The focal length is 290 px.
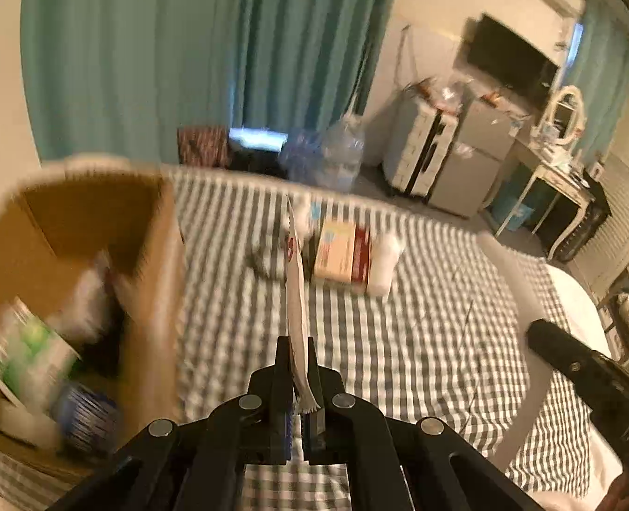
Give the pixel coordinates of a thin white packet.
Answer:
(296, 299)

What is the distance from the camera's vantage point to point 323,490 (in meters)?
0.210

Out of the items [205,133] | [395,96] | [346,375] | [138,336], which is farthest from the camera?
[395,96]

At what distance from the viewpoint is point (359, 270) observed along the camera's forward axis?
1.250 feet

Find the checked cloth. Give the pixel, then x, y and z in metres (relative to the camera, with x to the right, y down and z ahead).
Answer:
(420, 327), at (0.146, 0.096, 0.369)

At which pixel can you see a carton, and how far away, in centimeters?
(341, 254), 39.2 centimeters

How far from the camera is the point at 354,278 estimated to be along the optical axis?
0.372 metres

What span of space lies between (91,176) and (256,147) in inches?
63.36

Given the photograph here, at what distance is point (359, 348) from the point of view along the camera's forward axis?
0.332 m

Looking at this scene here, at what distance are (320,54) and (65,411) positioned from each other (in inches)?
80.47

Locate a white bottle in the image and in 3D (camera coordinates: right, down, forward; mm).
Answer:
(383, 261), at (93, 8, 385)

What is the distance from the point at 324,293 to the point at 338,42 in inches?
71.31

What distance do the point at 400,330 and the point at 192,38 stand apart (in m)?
1.453

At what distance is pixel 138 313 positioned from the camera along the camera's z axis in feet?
0.512

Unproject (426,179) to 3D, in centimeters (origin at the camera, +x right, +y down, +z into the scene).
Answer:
(69.4, -46.9, 164.2)

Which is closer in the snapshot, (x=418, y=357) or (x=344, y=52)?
(x=418, y=357)

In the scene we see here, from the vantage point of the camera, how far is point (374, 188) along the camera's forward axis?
5.847 feet

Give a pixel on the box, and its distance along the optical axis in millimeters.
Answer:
(154, 252), 198 millimeters

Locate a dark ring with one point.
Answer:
[264, 264]

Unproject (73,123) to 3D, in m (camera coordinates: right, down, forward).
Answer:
(-0.649, -0.382, 0.520)

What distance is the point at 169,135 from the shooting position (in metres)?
1.114

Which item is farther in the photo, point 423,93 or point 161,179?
point 423,93

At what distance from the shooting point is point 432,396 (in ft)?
1.008
